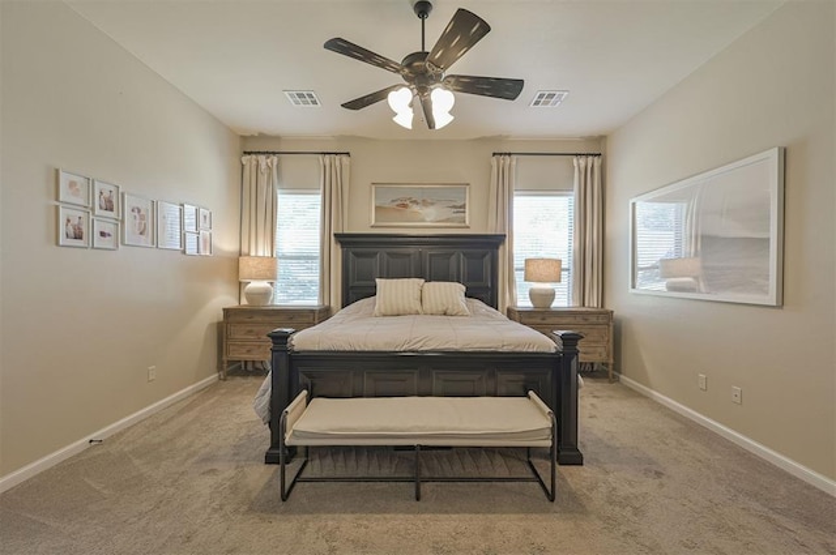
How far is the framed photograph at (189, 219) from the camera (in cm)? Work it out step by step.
Edges: (190, 204), (189, 232)
Actual size ≈ 28.7 cm
Size in pixels = √((190 − 189)² + (232 − 204)²) = 28 px
Focal length ≈ 360 px
Distance from the camera = focal length × actual size / size in pixels = 360 × 28.7 / 28 = 369.0 cm
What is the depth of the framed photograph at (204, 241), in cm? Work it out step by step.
Edges: (205, 231), (205, 255)
Actual size ≈ 27.2 cm
Size in pixels = 255 − 231 = 24 px
Distance from the camera = focal length × actual size / size in pixels = 360 × 27.2 / 24 = 408.0 cm
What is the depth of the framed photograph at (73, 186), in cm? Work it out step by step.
Edges: (57, 170), (89, 206)
Actual size ≈ 33.6 cm
Size in pixels = √((89 − 57)² + (206 − 170)²) = 48 px
Distance from the camera = focal length × actual size / size in pixels = 360 × 33.6 / 48 = 252.0 cm
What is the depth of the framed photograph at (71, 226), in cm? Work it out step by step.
Edges: (73, 207), (73, 247)
Actual size ≈ 27.9 cm
Size in pixels = 247 − 207 = 40 px
Distance from the camera = focal length × actual size / size in pixels = 360 × 27.9 / 40 = 251.1 cm
